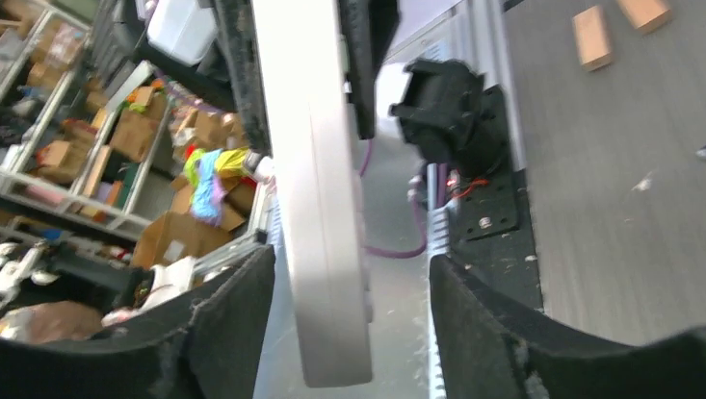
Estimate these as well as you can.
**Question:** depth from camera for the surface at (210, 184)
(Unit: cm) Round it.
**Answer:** approximately 274 cm

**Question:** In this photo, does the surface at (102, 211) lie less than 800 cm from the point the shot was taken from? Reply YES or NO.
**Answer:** YES

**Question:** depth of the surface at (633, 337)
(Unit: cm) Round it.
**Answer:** approximately 32 cm

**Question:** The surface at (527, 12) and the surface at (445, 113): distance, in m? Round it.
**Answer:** approximately 0.27 m

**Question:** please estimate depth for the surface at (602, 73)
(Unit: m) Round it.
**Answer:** approximately 0.43 m

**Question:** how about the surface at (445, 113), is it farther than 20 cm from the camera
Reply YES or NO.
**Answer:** YES

